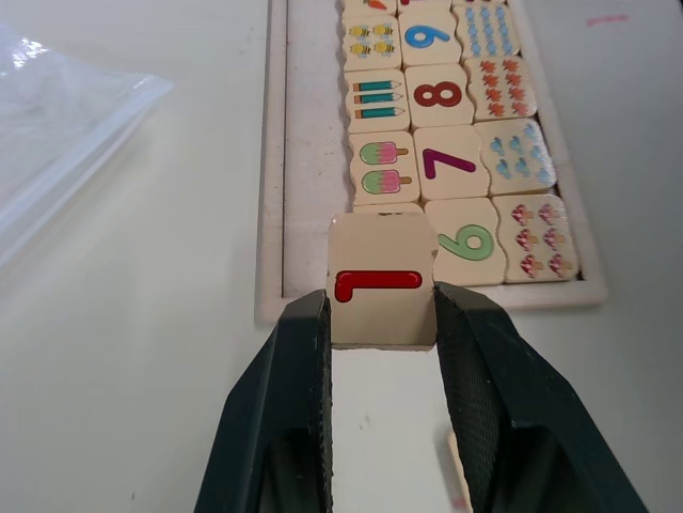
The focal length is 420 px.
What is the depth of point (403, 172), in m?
0.173
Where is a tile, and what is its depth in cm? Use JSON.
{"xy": [380, 255], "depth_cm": 10.1}
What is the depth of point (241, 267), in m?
0.166
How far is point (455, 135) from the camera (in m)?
0.178
